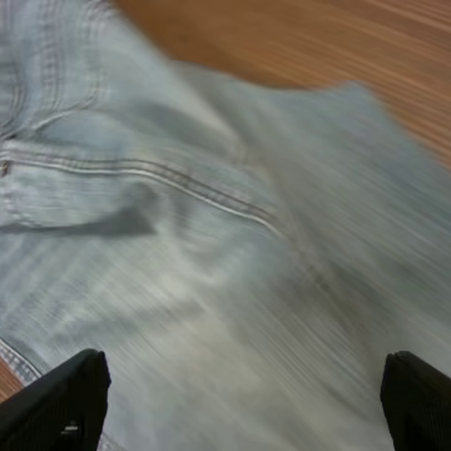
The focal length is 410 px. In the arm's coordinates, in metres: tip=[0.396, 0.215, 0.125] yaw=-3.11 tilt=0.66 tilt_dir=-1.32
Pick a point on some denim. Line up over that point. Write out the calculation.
Denim: pixel (168, 214)
Spot straight below the gripper: (286, 336)
Gap right in the picture ≈ -0.075 m
Gap up in the picture ≈ 0.074 m
Picture right, in the arm's axes = (cos(yaw), sin(yaw)) = (cos(-3.11), sin(-3.11)) = (-1.000, -0.032)
Picture up, in the arm's axes = (-sin(yaw), cos(yaw)) = (0.032, -1.000)
Move = gap right × picture right + gap up × picture up = -0.075 × (-1.000, -0.032) + 0.074 × (0.032, -1.000) = (0.077, -0.072) m
New position = tip + move = (0.396, 0.215) + (0.077, -0.072) = (0.473, 0.143) m
Length of the move = √(0.077² + (-0.072)²) = 0.105 m
Lined up already (within 0.02 m)? 0.105 ≥ 0.02, so no
